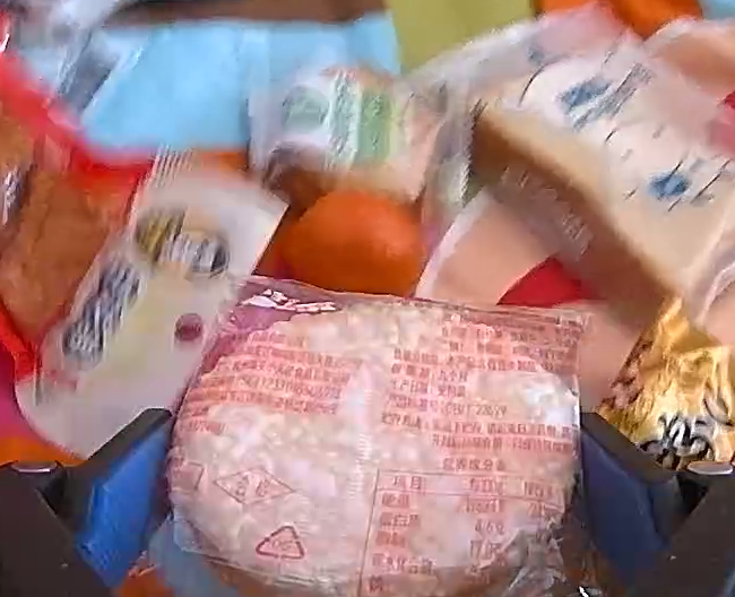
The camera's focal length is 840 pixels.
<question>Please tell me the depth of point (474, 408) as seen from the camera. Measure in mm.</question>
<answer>139 millimetres</answer>
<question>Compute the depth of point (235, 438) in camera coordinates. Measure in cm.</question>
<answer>13.5 centimetres</answer>
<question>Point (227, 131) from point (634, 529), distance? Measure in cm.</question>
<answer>17.9 centimetres</answer>
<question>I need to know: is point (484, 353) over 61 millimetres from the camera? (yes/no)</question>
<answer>yes</answer>
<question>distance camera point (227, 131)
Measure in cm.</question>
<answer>24.8 centimetres</answer>
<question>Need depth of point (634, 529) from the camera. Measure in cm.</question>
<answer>11.0 centimetres</answer>
